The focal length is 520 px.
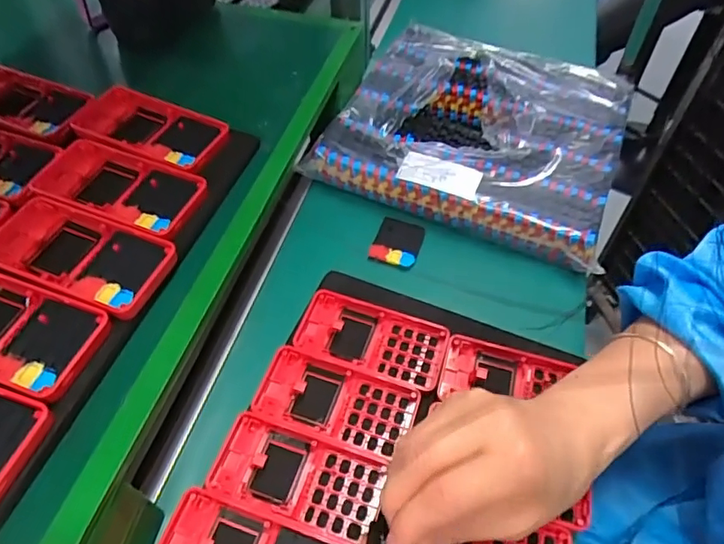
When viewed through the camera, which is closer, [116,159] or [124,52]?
[116,159]

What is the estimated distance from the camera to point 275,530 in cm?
35.5

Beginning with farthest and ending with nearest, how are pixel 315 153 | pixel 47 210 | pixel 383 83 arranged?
pixel 383 83
pixel 315 153
pixel 47 210

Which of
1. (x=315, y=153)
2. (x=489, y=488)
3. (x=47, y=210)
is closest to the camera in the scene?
(x=489, y=488)

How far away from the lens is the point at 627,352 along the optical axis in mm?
357

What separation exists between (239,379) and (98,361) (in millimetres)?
234

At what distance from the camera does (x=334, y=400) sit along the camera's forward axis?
0.42m

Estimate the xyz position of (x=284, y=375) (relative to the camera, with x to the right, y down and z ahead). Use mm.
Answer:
(-64, 85, 431)

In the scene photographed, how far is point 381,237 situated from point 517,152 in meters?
0.16

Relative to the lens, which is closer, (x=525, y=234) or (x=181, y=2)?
(x=525, y=234)

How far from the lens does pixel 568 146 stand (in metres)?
0.55

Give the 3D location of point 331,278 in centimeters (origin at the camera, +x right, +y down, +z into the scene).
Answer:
(-2.9, 0.6, 50.0)

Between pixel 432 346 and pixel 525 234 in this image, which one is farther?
pixel 525 234

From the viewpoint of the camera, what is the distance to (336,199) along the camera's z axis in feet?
1.89

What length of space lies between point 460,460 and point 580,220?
32.0 cm

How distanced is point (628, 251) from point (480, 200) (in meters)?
0.79

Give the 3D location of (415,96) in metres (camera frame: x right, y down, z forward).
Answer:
(0.061, -0.199, 0.592)

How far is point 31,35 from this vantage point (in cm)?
84.1

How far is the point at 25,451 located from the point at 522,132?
0.52 m

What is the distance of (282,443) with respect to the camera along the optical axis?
39.9 centimetres

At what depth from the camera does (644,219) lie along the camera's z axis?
3.484ft

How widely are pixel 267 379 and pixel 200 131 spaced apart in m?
0.22

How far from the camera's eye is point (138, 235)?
0.38m
